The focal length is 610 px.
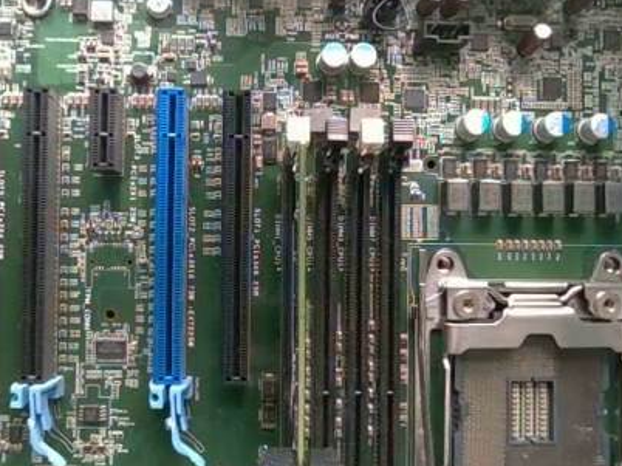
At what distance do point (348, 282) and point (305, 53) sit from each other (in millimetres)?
75

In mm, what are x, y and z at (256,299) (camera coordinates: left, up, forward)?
(18, -21, 194)

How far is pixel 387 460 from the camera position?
0.637ft

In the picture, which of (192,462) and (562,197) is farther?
(562,197)

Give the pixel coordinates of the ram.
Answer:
[302,296]

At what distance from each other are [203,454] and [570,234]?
0.456 feet

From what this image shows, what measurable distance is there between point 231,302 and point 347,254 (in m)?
0.04

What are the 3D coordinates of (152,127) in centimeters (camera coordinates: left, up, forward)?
(5.1, 3.4, 19.3)

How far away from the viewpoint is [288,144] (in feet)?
0.59

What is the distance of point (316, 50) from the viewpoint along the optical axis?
7.85 inches

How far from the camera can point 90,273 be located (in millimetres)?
189

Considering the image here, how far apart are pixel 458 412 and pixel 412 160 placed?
82 millimetres

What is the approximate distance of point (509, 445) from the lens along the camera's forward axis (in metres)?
0.20

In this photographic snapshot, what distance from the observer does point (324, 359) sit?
0.19 m

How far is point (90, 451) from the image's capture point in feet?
0.61

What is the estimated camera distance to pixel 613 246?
208 millimetres

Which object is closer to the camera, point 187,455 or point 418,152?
point 187,455

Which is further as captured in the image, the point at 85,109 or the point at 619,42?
the point at 619,42

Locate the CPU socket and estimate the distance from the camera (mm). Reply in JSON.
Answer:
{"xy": [542, 395], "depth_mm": 201}
